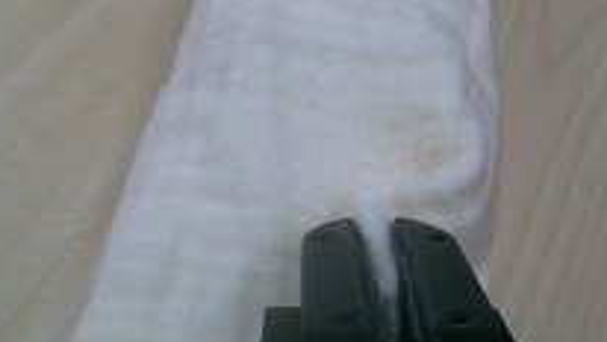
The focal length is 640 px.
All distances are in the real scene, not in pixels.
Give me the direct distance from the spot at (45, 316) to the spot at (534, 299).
0.097 metres.
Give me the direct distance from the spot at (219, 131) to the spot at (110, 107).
0.040 metres.
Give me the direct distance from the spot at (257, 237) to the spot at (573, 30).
0.126 metres.
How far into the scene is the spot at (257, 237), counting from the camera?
0.105 metres.
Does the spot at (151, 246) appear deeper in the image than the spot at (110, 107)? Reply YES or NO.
NO.
